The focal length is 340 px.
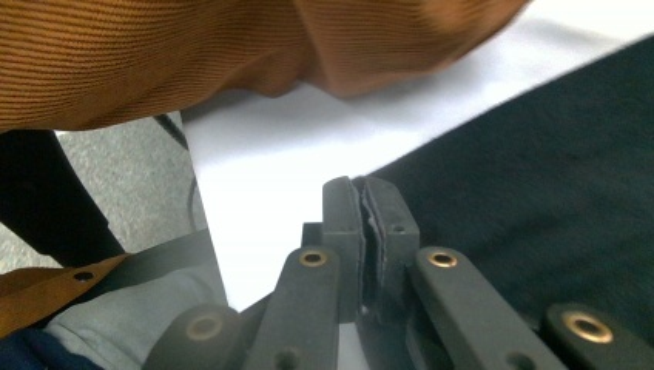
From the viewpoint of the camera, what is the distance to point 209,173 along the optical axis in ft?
0.453

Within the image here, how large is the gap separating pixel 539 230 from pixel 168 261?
280mm

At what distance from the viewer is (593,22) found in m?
0.197

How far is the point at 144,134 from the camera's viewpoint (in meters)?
1.051

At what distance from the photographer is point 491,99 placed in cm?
16.6

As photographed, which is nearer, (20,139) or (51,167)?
(20,139)

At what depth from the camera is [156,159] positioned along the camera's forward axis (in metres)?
1.001

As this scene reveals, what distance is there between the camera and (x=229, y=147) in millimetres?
149

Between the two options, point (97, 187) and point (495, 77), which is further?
point (97, 187)

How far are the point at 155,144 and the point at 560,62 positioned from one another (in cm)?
107.7

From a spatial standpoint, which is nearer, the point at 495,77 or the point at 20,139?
the point at 495,77

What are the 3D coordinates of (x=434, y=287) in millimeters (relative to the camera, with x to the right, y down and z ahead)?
(20, 19, 63)

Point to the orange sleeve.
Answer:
[232,54]

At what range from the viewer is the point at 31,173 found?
0.246 metres

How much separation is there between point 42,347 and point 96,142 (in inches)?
40.66

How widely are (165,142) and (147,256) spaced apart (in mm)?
821

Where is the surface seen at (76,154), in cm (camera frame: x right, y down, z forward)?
(-75.8, -8.8, 100.8)

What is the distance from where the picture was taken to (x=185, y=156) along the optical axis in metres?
1.006

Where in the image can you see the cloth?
[556,178]
